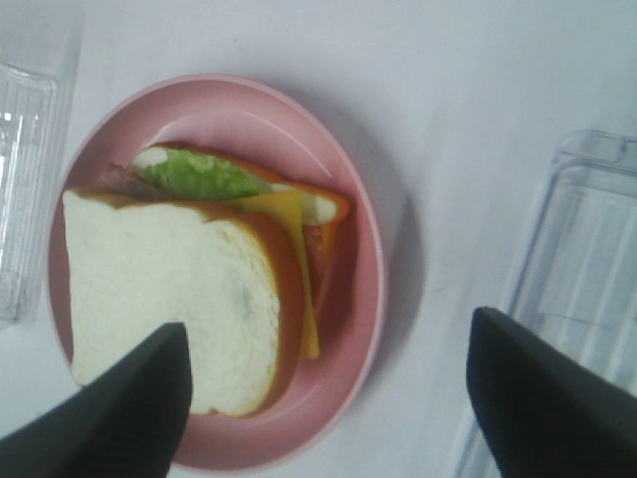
What's the depth of pixel 218,393 in this frame? (in cm) Answer in a sentence.
Answer:
The range from the camera to pixel 218,393 is 23.2 cm.
What's the depth of pixel 82,274 in this frame? (in cm) Answer in a sentence.
Answer:
The range from the camera to pixel 82,274 is 26.0 cm.
What's the depth of pixel 389,196 in this frame? (in cm) Answer in a sentence.
Answer:
The range from the camera to pixel 389,196 is 25.1 cm.
What's the depth of pixel 537,59 in this frame? (in cm) Answer in a sentence.
Answer:
The range from the camera to pixel 537,59 is 22.2 cm.
